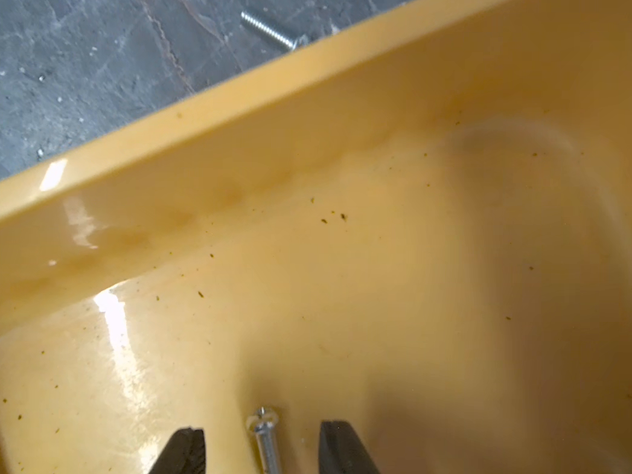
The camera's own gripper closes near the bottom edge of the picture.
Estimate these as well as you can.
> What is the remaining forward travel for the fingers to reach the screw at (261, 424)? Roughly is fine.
The screw at (261, 424): 24 mm.
